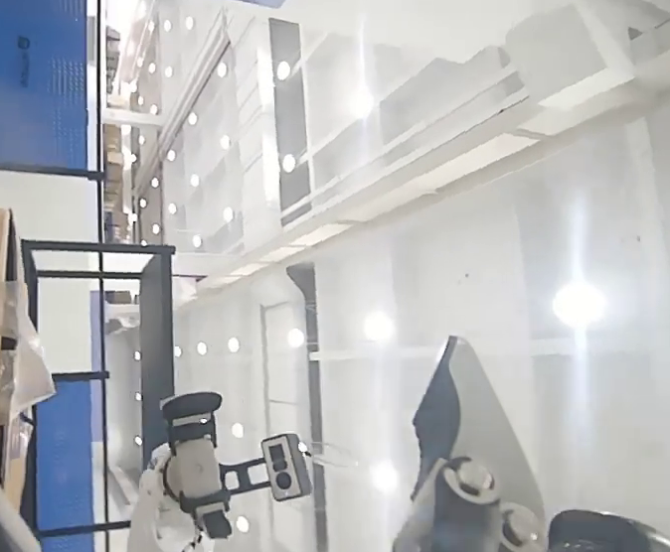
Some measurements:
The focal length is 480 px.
If you stretched a string from point <616, 539> straight to point <72, 264>, how long would it be? Give it in m.
around 3.22 m
which one closer to camera, point <162, 543> or point <72, 264>?
point <162, 543>
Not the pixel distance, the real one: how far is point <42, 60> from point <65, 511>? Give it in m.
around 3.19 m
Estimate how far from the lens point <0, 160> is. Give it in m.
around 2.87 m
distance point <162, 543> and point <54, 142>
Give it in m.
around 3.36 m
Need the farther of point <65, 511> and point <616, 539> from the camera.
point <65, 511>
What's the distance from my viewpoint to point <54, 142>? Give it in m.
around 3.07 m
